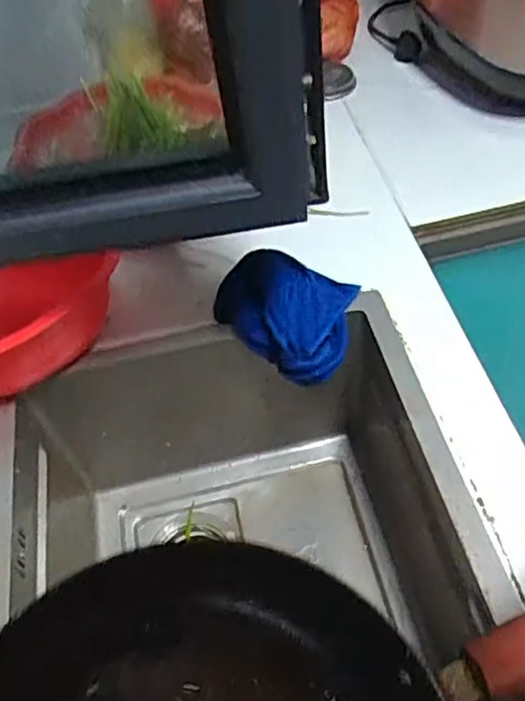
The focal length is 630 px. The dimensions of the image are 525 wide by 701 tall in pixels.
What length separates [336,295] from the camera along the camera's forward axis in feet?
2.169

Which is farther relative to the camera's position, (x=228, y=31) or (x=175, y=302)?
(x=175, y=302)

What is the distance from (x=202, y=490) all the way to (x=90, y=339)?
0.794 ft

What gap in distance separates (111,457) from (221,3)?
0.501m

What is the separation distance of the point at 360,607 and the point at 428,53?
0.839 m

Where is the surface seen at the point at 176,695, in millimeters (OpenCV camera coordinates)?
(-58, 229, 394)

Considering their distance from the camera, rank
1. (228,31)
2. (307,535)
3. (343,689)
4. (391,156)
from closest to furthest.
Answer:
(343,689)
(228,31)
(307,535)
(391,156)

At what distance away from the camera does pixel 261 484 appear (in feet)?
2.534

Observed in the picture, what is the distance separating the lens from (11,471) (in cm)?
58.9

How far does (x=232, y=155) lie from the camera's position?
47.1 centimetres

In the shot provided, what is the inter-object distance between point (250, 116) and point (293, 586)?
313 mm

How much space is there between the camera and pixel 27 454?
2.074ft

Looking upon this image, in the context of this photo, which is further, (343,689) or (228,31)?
(228,31)

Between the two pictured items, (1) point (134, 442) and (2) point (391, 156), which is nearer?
(1) point (134, 442)

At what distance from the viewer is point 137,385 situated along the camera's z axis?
702 mm

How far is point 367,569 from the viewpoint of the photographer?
2.223 feet

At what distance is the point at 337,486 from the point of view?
2.486 feet

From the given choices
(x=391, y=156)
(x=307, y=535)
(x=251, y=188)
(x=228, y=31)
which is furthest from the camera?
(x=391, y=156)

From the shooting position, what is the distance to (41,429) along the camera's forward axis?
0.702 metres

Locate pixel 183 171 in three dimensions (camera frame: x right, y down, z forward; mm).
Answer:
(-54, -120, 475)

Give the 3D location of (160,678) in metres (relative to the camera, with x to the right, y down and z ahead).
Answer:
(-0.069, 0.219, 0.397)

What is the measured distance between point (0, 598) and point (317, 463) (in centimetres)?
39.4

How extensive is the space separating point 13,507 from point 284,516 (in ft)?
1.014
